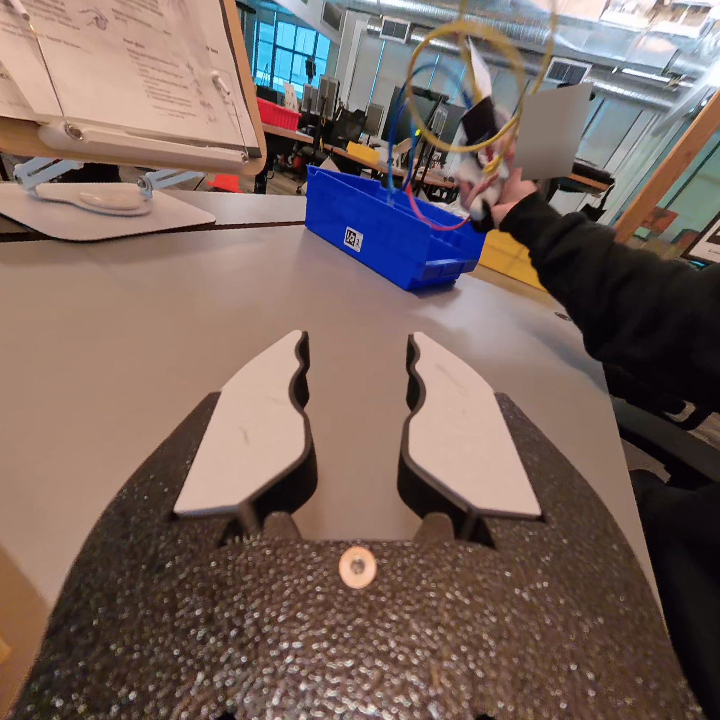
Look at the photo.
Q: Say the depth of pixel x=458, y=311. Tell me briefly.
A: It's roughly 0.479 m from the lens.
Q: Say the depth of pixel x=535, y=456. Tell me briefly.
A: It's roughly 0.072 m from the lens.
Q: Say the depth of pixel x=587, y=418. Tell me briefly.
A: It's roughly 0.336 m from the lens.
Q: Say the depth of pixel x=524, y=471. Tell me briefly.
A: It's roughly 0.068 m from the lens.
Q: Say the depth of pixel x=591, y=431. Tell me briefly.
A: It's roughly 0.318 m from the lens.
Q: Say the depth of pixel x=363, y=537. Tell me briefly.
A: It's roughly 0.168 m from the lens.
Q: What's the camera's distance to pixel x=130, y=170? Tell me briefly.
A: Depth: 2.817 m.
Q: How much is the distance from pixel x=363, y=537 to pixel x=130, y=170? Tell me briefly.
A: Around 3.884 m, point to point.
